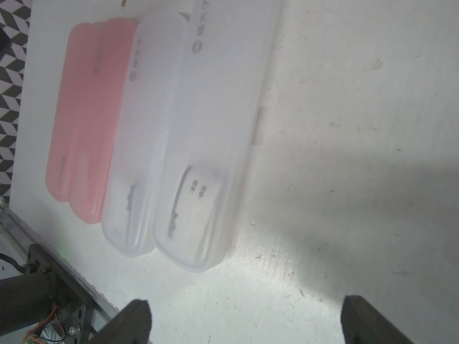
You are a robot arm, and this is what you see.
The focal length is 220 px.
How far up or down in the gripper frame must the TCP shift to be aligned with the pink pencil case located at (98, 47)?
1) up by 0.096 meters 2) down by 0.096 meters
1)
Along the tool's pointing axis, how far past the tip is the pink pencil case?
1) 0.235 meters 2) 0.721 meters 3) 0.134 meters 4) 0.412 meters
1)
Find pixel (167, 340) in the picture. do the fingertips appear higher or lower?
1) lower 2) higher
2)
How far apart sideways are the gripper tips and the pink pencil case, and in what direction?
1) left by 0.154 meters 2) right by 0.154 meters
1)
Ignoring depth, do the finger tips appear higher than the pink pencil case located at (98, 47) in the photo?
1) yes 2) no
2)
